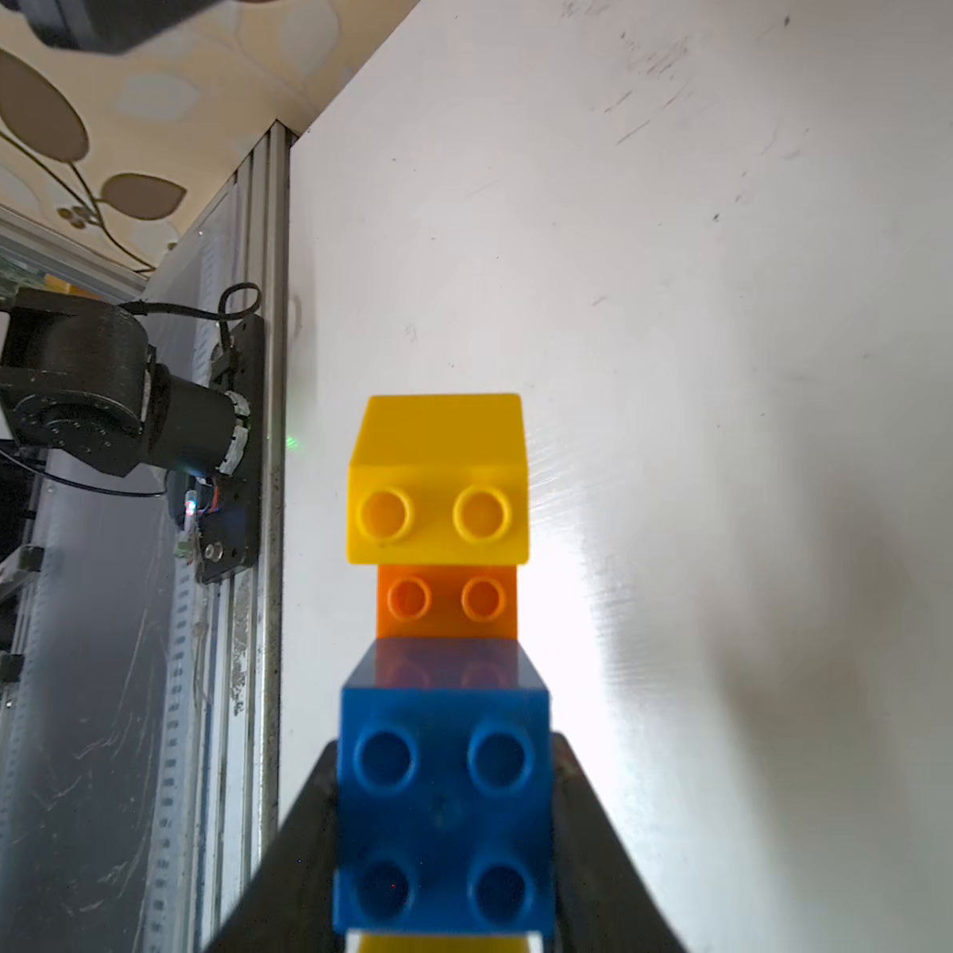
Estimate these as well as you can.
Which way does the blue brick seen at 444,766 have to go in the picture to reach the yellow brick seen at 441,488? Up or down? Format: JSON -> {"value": "up"}
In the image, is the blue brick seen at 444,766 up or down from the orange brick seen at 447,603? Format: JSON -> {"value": "down"}
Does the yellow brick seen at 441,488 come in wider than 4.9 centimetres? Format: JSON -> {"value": false}
